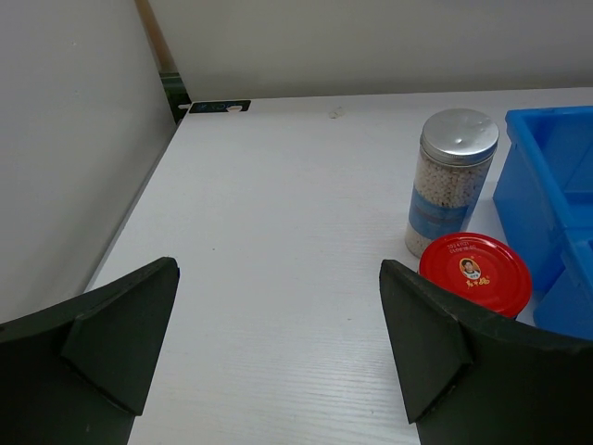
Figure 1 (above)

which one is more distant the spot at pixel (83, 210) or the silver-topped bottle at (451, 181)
The spot at pixel (83, 210), it's more distant.

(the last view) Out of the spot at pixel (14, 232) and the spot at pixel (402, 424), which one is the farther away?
The spot at pixel (14, 232) is further away.

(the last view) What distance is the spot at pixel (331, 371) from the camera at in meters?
Its depth is about 0.332 meters.

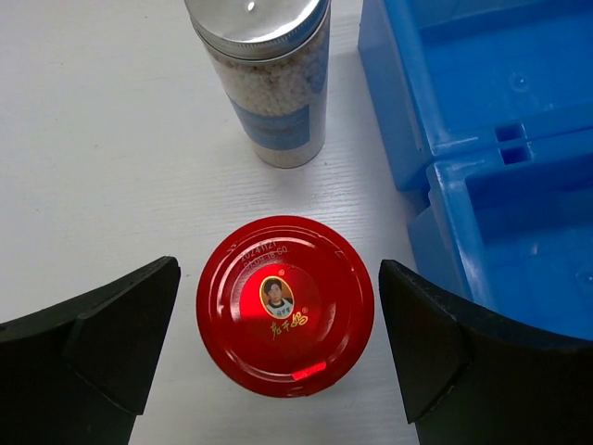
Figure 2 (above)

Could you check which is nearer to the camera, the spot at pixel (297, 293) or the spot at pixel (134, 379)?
Going with the spot at pixel (134, 379).

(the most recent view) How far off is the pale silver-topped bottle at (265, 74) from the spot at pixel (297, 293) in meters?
About 0.094 meters, straight-line.

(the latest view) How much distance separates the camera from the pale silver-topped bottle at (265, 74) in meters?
The pale silver-topped bottle at (265, 74) sits about 0.157 meters away.

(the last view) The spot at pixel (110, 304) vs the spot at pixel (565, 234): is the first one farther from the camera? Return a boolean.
false

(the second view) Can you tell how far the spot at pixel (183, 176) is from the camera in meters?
Maybe 0.287 meters.

